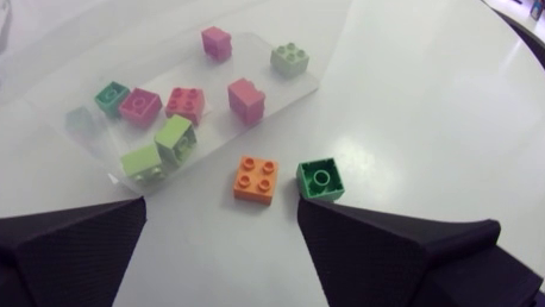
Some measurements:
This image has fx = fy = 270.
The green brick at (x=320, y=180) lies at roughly 0.22 meters from the camera.
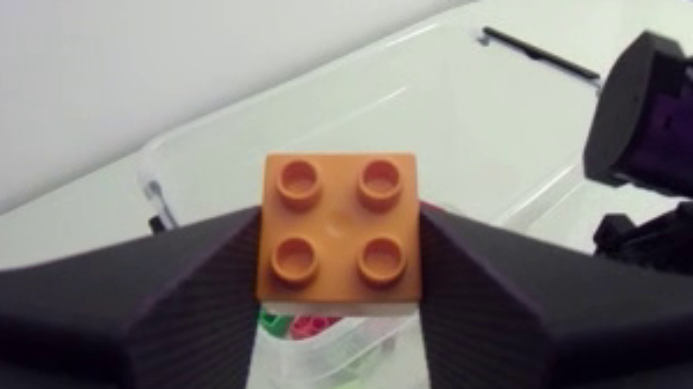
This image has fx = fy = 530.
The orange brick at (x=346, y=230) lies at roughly 0.10 meters from the camera.
